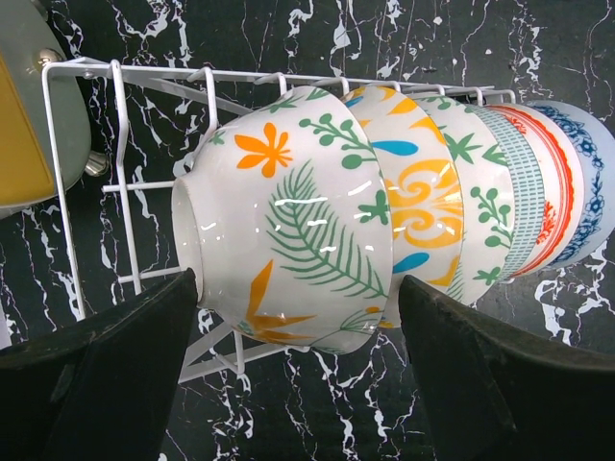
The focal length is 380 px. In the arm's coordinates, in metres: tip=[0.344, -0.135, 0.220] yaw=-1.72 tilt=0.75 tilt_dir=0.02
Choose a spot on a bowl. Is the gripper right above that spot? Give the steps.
Bowl: at (282, 230)
Where the gripper would land: (295, 280)
Error right in the image ≈ 0.001 m
Error up in the image ≈ 0.023 m
Image right, in the arm's axes = (cos(yaw), sin(yaw)) = (cos(-1.72), sin(-1.72)) = (-0.149, -0.989)
Image up, in the arm's axes = (-sin(yaw), cos(yaw)) = (0.989, -0.149)
Move = error right × image right + error up × image up = 0.001 × (-0.149, -0.989) + 0.023 × (0.989, -0.149) = (0.023, -0.004) m
Target = tip + move = (0.344, -0.135) + (0.023, -0.004) = (0.367, -0.139) m
Distance to move = √(0.023² + (-0.004)²) = 0.023 m
Lined up (within 0.02 m)? 0.023 ≥ 0.02, so no
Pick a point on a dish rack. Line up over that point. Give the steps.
Dish rack: at (209, 365)
Where the gripper would land: (295, 280)
Error right in the image ≈ -0.054 m
Error up in the image ≈ -0.060 m
Image right, in the arm's axes = (cos(yaw), sin(yaw)) = (cos(-1.72), sin(-1.72)) = (-0.149, -0.989)
Image up, in the arm's axes = (-sin(yaw), cos(yaw)) = (0.989, -0.149)
Move = error right × image right + error up × image up = -0.054 × (-0.149, -0.989) + (-0.060) × (0.989, -0.149) = (-0.051, 0.062) m
Target = tip + move = (0.344, -0.135) + (-0.051, 0.062) = (0.293, -0.073) m
Distance to move = √((-0.051)² + 0.062²) = 0.080 m
Lined up before moving (within 0.02 m)? 0.080 ≥ 0.02, so no
